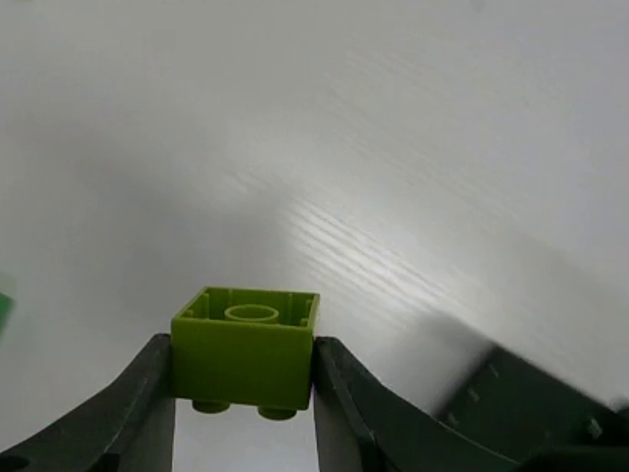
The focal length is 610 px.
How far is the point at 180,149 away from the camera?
0.31m

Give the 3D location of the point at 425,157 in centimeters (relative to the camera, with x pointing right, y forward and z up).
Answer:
(5.7, 32.1, 4.0)

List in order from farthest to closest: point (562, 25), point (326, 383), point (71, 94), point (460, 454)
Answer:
point (562, 25) → point (71, 94) → point (326, 383) → point (460, 454)

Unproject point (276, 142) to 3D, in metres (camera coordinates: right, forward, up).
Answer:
(-0.020, 0.314, 0.048)

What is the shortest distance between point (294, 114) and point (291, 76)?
2.0 centimetres

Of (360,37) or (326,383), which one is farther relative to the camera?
(360,37)

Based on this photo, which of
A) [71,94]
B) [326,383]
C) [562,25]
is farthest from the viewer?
[562,25]

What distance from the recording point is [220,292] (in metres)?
0.16

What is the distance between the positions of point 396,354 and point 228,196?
0.12 metres

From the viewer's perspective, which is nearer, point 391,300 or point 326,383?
point 326,383

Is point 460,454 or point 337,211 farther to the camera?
point 337,211

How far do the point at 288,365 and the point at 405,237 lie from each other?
19.7cm

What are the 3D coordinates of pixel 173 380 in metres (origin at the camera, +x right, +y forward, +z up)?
(-0.031, 0.131, -0.032)

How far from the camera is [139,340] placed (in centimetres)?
31.2

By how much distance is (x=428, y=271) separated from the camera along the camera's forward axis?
32.4 cm

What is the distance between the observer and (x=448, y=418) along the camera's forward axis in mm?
318

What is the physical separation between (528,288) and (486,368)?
48mm

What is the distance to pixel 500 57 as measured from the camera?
32.3 centimetres

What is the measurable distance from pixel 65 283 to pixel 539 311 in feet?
0.82

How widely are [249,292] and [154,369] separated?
0.05 metres

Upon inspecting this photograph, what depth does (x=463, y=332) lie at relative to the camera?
327 mm

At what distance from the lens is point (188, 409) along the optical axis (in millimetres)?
315

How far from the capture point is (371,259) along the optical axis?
321 mm
